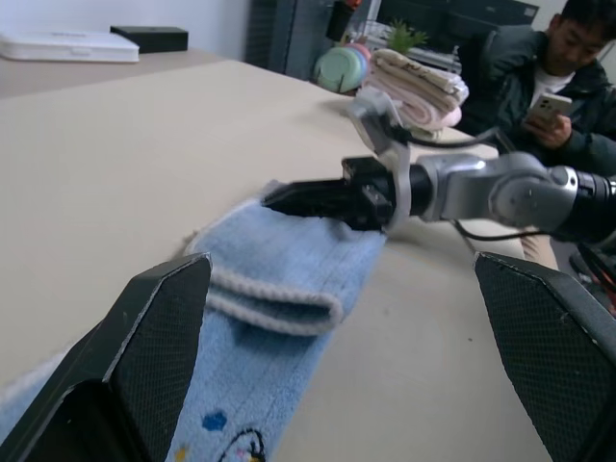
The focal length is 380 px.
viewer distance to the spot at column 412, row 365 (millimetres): 229
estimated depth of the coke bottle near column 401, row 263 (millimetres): Not in this picture
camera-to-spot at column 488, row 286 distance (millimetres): 94
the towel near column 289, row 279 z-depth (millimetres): 225
